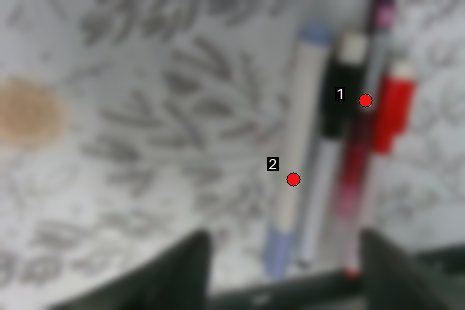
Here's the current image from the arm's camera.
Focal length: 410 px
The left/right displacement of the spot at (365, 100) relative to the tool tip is 1.3 inches to the right.
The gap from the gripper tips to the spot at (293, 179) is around 1.6 inches.
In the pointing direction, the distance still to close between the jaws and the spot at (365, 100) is 2.2 inches.
